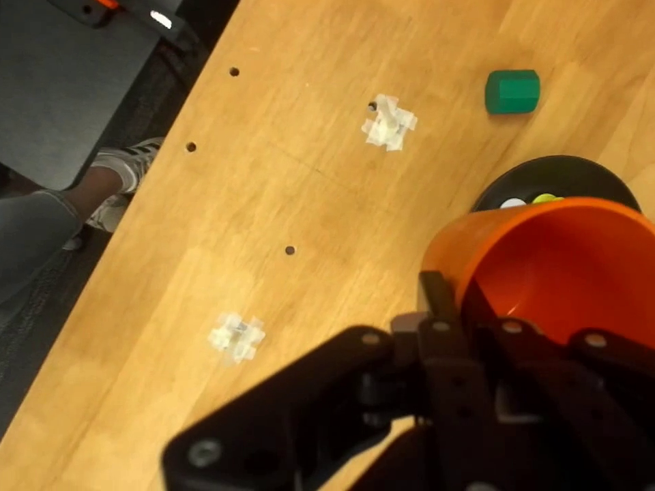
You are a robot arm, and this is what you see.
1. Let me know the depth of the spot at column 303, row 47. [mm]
470 mm
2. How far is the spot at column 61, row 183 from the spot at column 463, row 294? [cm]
44.8 cm
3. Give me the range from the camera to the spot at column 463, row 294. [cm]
14.9 cm
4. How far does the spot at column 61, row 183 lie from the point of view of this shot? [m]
0.483 m
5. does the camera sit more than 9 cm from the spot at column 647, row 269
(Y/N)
Y
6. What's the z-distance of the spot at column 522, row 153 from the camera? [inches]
19.1 in
